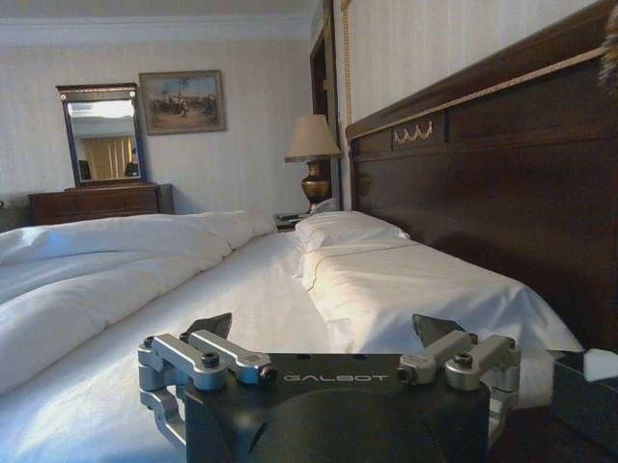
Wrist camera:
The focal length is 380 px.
**Question:** If you measured from the camera, would pixel [370, 28] or pixel [52, 67] be closer?
**Answer:** That's pixel [370, 28].

**Question:** Report the depth value at pixel [97, 267]. Roughly is fine.
**Answer:** Its depth is about 1.0 meters.

**Question:** Can you tell me which is farther away, pixel [23, 39] or pixel [304, 141]?
**Answer:** Probably pixel [23, 39].

**Question:** Pixel [313, 284] or pixel [442, 288], farther from camera?
**Answer:** Pixel [313, 284], I'd say.

